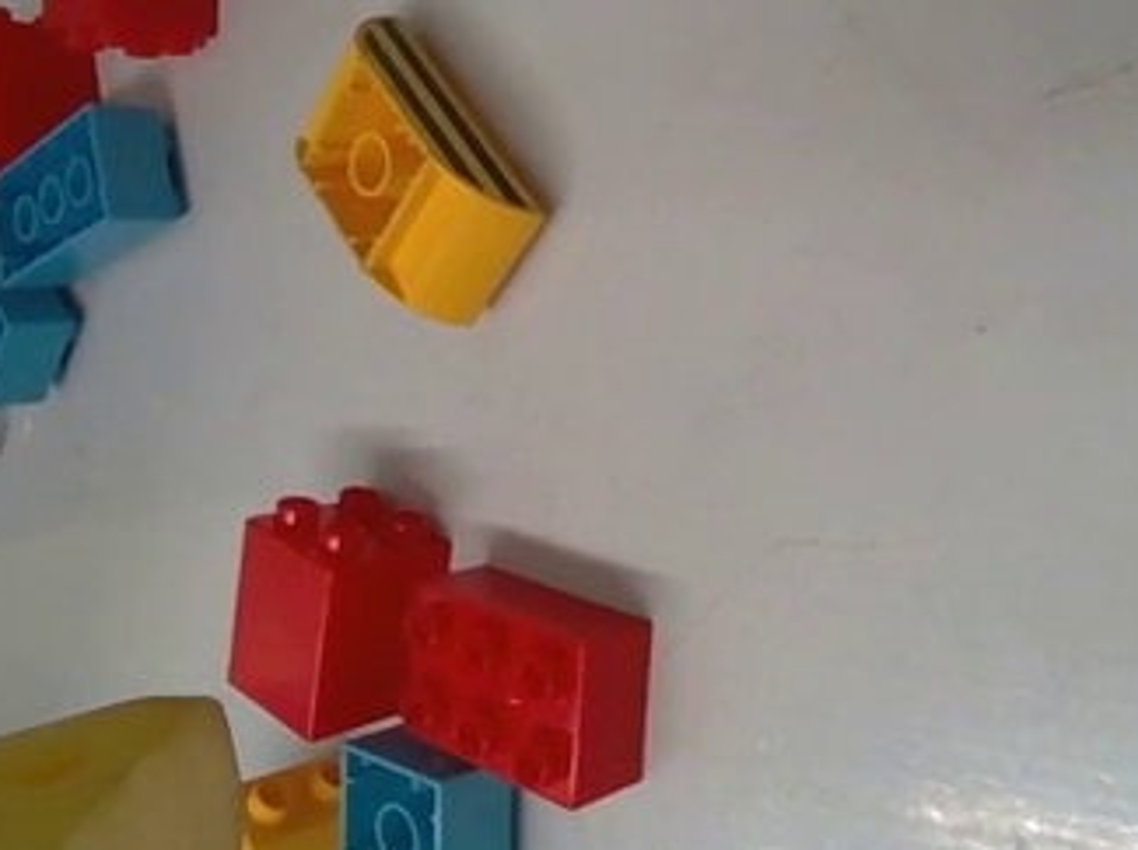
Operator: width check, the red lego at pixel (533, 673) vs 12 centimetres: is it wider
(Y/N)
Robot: N
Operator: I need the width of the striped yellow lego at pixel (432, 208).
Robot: 3.7 centimetres
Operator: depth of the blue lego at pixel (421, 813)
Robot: 27.2 centimetres
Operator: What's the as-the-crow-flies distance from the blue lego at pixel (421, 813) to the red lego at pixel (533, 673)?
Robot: 4.6 centimetres
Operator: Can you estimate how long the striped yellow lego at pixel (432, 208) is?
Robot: 5.7 centimetres
